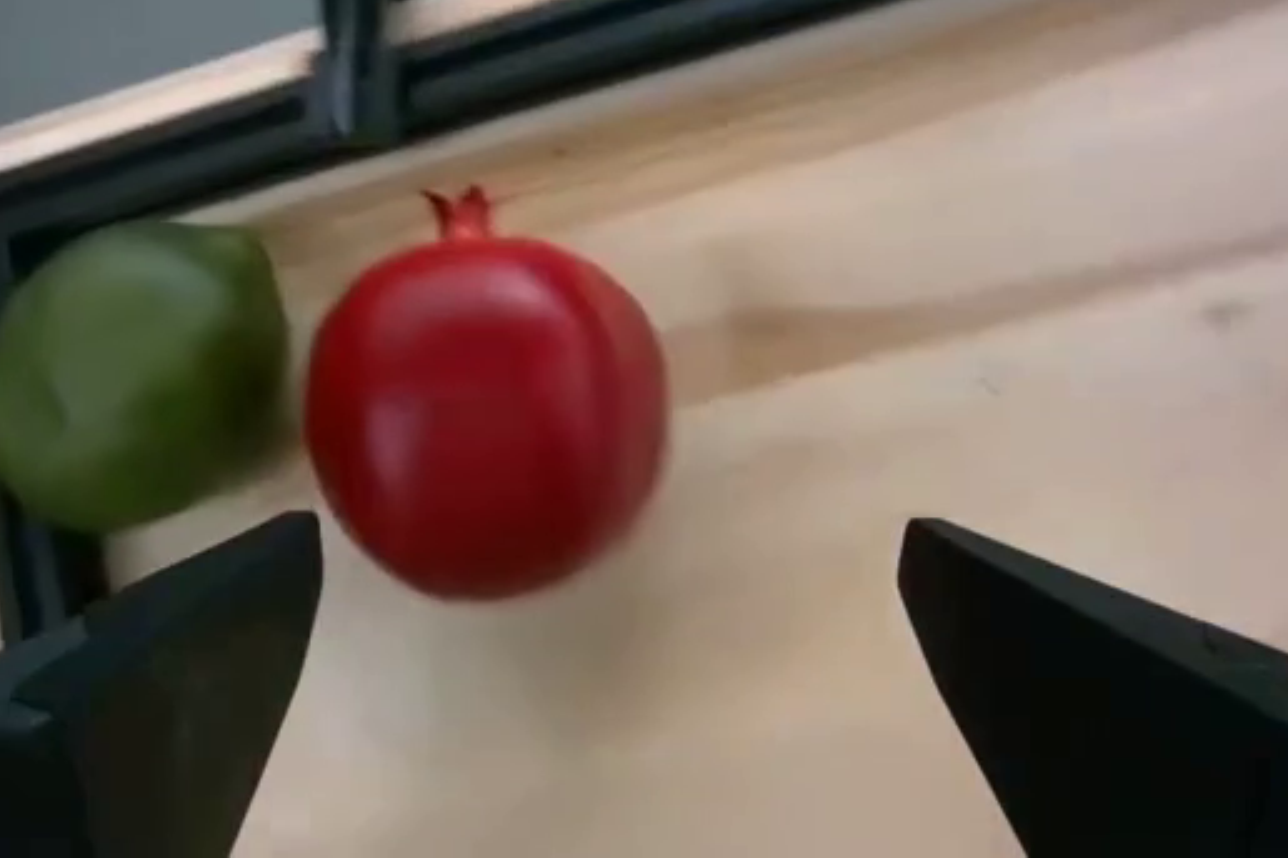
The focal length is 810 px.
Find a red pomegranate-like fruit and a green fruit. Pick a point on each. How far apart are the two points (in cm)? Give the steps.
Red pomegranate-like fruit: pixel (483, 418), depth ≈ 16.1 cm
Green fruit: pixel (138, 368), depth ≈ 19.0 cm
Difference across the image ≈ 8.5 cm
Depth difference = 19.0 - 16.1 = 2.9 cm
Total distance = √(difference across the image² + depth difference²) = √(8.5² + 2.9²) = 9.0 cm
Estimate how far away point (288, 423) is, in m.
0.227
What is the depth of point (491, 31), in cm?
21.7
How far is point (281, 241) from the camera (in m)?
0.238
